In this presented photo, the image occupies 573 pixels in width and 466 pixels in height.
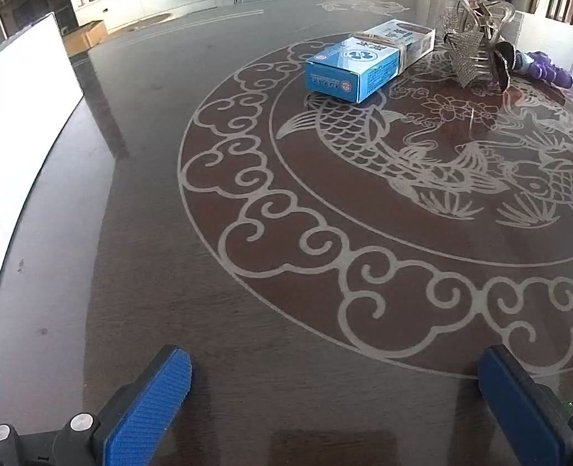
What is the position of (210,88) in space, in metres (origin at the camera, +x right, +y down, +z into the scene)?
(-0.060, -0.109, 0.239)

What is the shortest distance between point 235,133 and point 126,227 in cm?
8.2

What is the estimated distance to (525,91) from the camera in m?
0.207

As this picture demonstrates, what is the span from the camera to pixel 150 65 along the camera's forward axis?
0.301m

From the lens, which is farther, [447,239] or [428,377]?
[447,239]

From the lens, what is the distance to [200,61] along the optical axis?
279 mm

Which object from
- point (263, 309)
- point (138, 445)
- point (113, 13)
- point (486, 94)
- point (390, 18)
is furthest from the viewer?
point (113, 13)

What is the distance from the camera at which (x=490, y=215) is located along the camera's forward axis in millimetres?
137

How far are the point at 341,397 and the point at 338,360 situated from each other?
0.042ft

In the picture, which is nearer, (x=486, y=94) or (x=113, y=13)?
(x=486, y=94)

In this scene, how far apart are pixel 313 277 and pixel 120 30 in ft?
9.419

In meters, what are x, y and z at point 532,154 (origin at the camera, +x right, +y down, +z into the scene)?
(0.144, -0.049, 0.160)

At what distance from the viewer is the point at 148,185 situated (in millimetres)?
177

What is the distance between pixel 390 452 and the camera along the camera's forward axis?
0.087 meters

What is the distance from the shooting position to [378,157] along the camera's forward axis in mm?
167

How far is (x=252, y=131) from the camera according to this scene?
0.194 meters

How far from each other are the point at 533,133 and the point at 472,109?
0.148 feet

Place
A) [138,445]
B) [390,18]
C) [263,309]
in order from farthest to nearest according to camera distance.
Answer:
[390,18], [263,309], [138,445]

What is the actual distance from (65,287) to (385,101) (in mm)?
214

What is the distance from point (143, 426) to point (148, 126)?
0.198 meters

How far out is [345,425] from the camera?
95 mm

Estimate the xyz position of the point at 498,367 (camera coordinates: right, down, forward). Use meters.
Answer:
(0.063, 0.041, 0.082)

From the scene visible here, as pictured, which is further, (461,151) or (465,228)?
(461,151)
